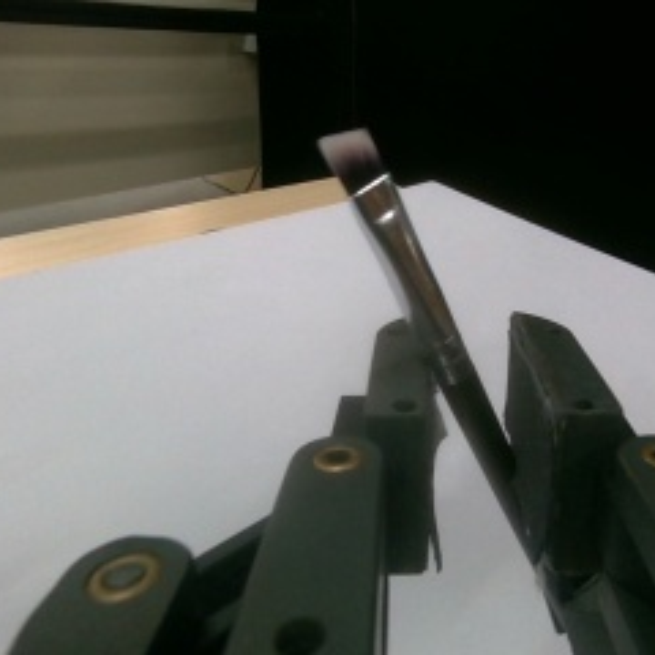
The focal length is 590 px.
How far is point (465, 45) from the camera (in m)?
1.17
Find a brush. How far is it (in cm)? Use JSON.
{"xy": [350, 154], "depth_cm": 7.3}
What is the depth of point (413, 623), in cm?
21.3
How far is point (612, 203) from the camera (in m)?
1.03
